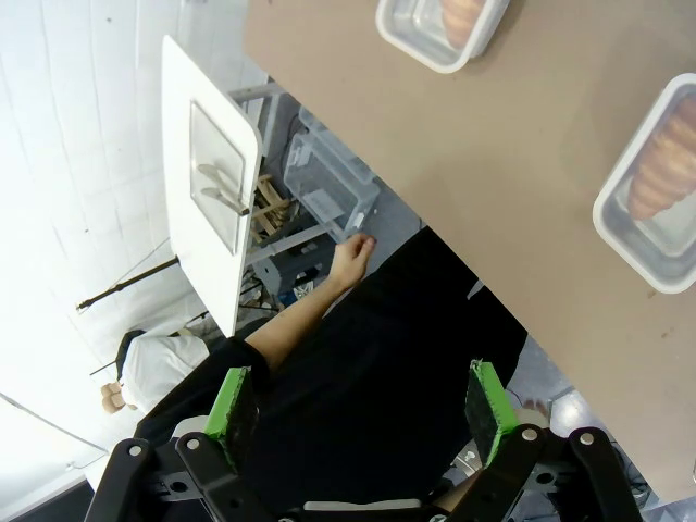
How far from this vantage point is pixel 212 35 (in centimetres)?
149.0

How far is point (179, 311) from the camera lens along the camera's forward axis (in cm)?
283.9

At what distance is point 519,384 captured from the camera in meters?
1.703

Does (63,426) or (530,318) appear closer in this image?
(530,318)

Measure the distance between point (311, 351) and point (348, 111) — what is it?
37.9 cm

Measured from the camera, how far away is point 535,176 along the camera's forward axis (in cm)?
41.9

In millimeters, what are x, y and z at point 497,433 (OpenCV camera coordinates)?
(41, 47, 96)

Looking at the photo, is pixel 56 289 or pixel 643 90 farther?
pixel 56 289

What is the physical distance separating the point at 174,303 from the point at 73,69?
1933 millimetres

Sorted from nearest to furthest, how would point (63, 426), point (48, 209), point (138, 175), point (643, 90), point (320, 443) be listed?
point (643, 90) → point (320, 443) → point (48, 209) → point (138, 175) → point (63, 426)

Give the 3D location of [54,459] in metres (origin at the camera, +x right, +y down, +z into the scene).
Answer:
(-2.990, 2.010, 2.849)

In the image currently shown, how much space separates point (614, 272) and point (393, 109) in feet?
1.198

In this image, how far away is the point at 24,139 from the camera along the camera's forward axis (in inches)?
45.11

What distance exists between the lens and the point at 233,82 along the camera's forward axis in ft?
6.059

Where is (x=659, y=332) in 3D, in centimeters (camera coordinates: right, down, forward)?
(37.5, 8.3, 36.2)

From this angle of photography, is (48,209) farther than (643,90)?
Yes

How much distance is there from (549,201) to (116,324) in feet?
8.935

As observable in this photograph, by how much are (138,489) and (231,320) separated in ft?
4.962

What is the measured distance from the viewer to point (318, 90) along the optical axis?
61.4cm

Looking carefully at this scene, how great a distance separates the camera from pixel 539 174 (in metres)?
0.412

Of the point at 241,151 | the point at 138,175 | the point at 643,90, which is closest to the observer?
the point at 643,90

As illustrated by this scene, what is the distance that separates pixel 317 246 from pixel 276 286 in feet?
1.035

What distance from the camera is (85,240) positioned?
1.747 m
